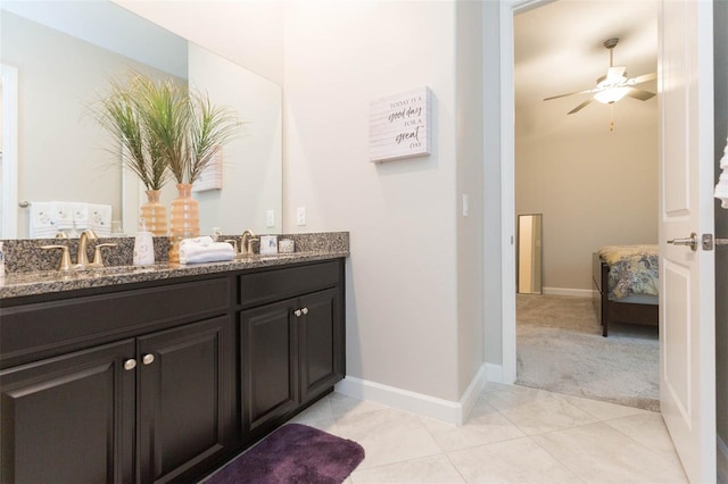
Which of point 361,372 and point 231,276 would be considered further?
point 361,372

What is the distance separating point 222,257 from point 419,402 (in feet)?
4.10

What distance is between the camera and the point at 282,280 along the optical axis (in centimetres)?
161

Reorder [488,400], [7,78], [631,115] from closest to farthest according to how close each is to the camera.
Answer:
[7,78], [488,400], [631,115]

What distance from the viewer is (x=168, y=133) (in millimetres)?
1615

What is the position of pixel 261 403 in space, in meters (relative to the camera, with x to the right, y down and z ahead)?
(-0.46, 0.72, 1.49)

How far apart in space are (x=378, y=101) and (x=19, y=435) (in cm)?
187

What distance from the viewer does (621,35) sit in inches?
133

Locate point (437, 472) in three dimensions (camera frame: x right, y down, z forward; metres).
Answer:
(0.29, 0.93, 1.35)

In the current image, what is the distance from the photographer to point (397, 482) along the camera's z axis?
4.25 feet

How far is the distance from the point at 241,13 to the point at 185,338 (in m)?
1.94

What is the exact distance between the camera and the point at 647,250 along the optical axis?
129 inches

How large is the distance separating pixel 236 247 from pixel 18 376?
3.99ft

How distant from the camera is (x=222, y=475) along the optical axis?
1313 mm

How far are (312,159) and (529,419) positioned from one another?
191 centimetres

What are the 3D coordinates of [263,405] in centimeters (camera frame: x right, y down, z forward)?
(-45, 73, 150)

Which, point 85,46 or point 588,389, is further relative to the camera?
point 588,389

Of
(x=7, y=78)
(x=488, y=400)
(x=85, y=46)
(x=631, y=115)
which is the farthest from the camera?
(x=631, y=115)

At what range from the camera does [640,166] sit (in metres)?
4.67

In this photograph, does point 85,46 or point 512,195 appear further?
point 512,195

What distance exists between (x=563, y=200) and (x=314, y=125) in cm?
461

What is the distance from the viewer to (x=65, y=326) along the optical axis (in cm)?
90

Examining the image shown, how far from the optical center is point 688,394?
1.27 m
